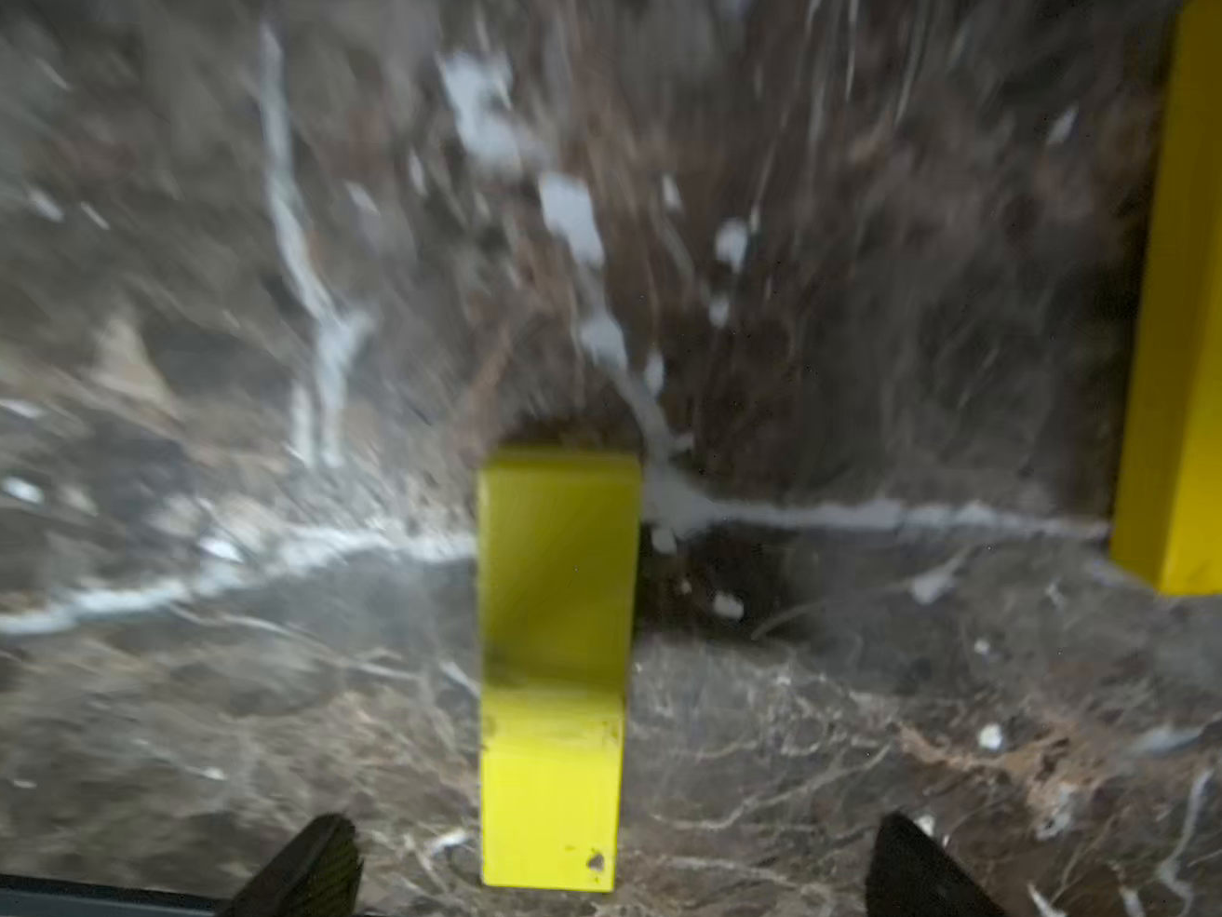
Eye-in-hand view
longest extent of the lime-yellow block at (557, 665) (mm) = 90
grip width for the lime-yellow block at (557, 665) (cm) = 2.8
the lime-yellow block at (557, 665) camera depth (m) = 0.119
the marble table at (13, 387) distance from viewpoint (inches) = 4.7
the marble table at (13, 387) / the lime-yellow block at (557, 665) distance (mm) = 115
